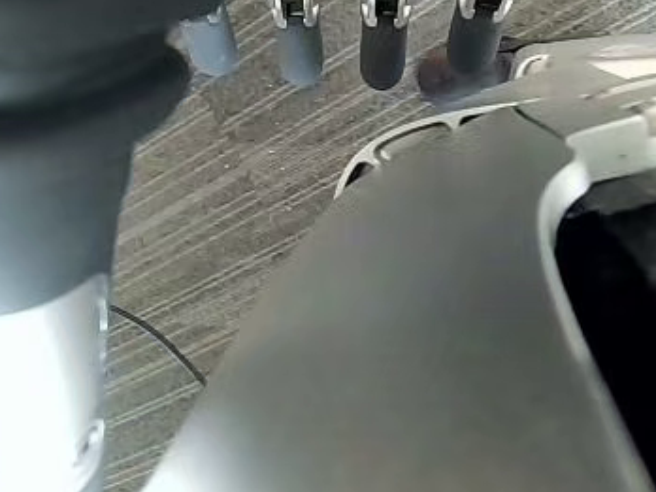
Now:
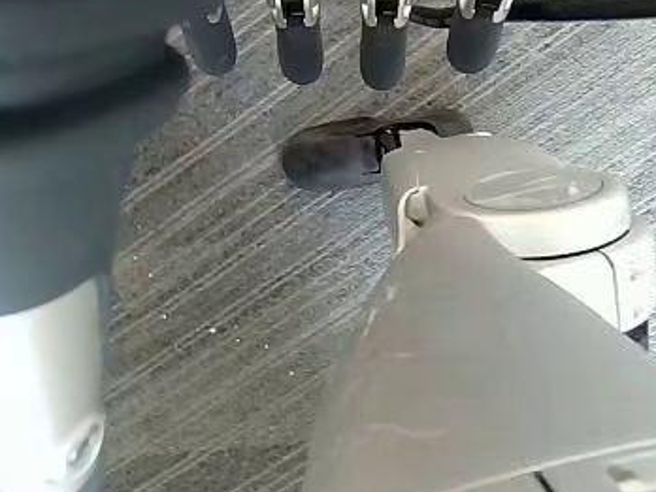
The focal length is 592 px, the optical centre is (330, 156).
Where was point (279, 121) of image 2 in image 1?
[425, 28]
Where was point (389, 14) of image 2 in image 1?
on the gripper
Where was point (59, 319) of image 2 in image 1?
on the gripper
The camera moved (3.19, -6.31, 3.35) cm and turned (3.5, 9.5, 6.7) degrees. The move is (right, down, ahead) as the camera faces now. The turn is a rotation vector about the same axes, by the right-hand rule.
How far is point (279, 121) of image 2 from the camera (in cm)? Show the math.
In image 1: (425, 28)
Lens distortion: small
With the camera's turn undone = (425, 28) rotated by (-3.5, -9.5, -6.7) degrees = (313, 62)
Disparity in y = 62 - 121 = -59 px
Pixels from centre = 62 - 156 = -94 px
Depth = (focal length * move down - pixels from centre * move ahead) / disparity = (592 * (-6.31) - (-94) * 3.35) / (-59) = (-3735.52 - (-314.9)) / (-59) = -3420.62 / (-59) = 58.0 cm
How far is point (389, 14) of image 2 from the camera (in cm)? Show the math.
In image 1: it moves with the camera, so can't triangulate
Depth by eye: about 18.9 cm
